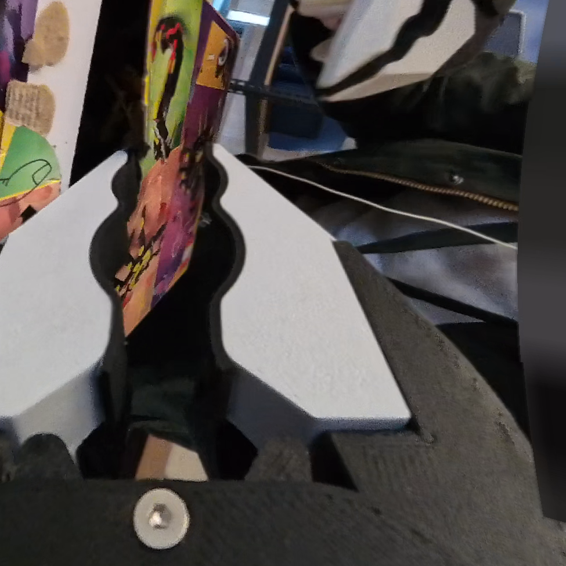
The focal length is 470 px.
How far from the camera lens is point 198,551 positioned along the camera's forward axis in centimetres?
5.3

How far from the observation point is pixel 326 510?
0.059 metres

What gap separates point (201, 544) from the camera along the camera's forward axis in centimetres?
5.4

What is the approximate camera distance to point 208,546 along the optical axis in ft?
0.176

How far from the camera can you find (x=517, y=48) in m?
1.611

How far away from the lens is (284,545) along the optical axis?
2.18 inches

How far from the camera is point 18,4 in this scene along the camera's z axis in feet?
0.251

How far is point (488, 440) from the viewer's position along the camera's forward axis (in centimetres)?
7.3

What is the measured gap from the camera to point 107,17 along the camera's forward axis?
0.103 meters
